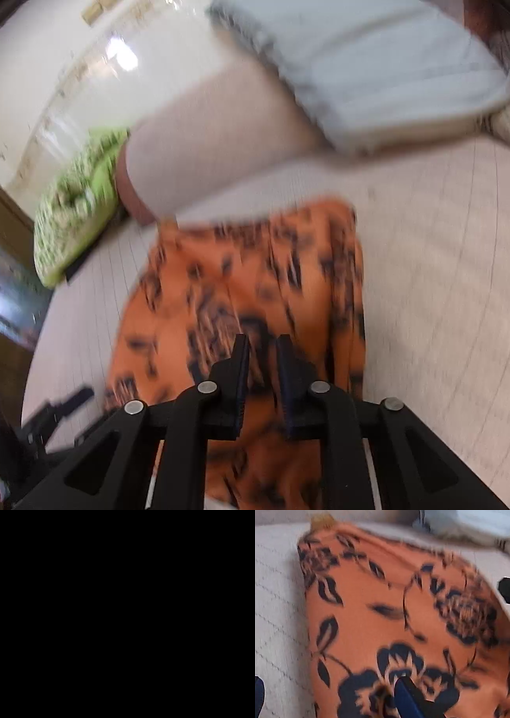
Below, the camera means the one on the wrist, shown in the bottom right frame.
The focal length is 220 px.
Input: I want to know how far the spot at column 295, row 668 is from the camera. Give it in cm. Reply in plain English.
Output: The depth of the spot at column 295, row 668 is 19cm.
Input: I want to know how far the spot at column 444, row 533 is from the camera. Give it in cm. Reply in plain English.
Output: The depth of the spot at column 444, row 533 is 50cm.
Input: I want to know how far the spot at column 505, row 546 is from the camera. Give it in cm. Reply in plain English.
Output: The depth of the spot at column 505, row 546 is 58cm.
